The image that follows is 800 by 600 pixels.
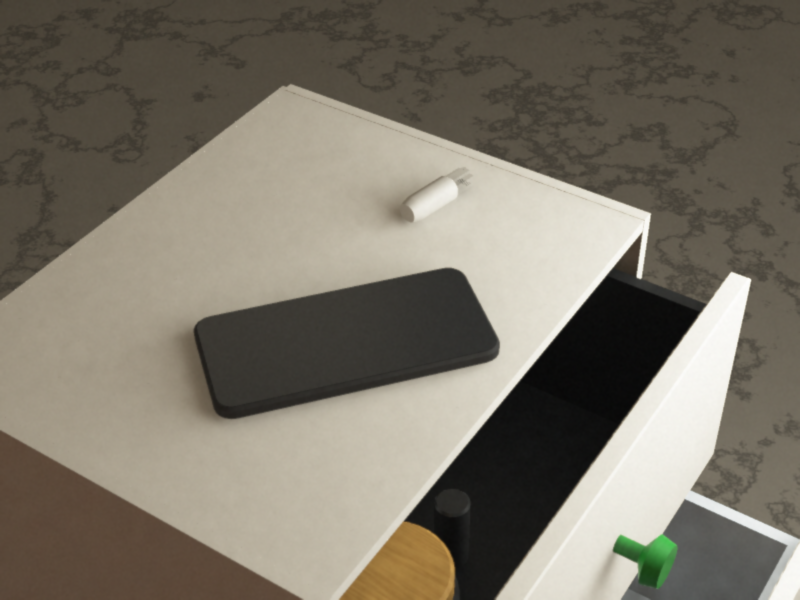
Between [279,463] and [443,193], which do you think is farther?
[443,193]

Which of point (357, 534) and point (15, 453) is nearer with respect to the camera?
point (357, 534)

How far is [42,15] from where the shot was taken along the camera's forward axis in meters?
2.182

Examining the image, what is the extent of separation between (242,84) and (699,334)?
1.425 metres

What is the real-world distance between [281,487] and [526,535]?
21.7 centimetres

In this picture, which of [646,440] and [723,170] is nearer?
[646,440]

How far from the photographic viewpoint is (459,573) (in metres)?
0.754

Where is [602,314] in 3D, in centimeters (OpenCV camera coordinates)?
(12.1, 0.9, 79.1)

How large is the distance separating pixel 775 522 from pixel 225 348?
0.881 m

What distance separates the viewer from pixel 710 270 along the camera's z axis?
1.678 m

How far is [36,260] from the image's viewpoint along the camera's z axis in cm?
170.9

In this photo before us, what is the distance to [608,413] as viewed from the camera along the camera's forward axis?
33.00 inches

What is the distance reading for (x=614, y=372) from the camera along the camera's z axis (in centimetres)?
81.4

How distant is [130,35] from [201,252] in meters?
1.488

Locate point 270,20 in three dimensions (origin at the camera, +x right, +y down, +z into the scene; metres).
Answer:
(-0.211, -0.455, 2.160)

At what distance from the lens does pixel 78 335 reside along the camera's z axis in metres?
0.684

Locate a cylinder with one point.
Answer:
(453, 523)

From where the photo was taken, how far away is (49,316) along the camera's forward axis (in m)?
0.695
